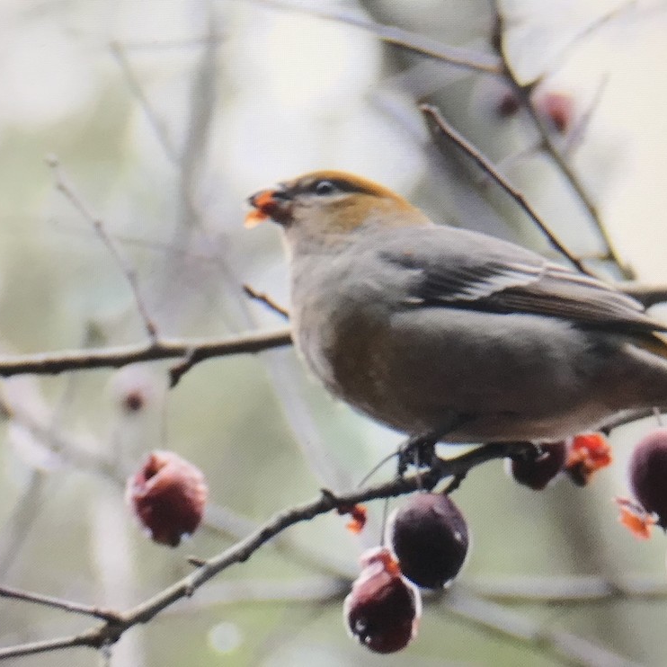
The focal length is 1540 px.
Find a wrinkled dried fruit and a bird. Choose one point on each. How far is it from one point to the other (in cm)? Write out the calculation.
Wrinkled dried fruit: at (382, 604), depth ≈ 45.5 cm
Bird: at (479, 326), depth ≈ 49.7 cm
Gap in the image plane ≈ 8.8 cm
Depth gap = 49.7 − 45.5 = 4.2 cm
Straight-line distance = √(gap in the image plane² + depth gap²) = √(8.8² + 4.2²) = 9.8 cm
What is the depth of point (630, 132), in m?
0.619
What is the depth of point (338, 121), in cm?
67.7
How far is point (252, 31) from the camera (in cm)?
65.0
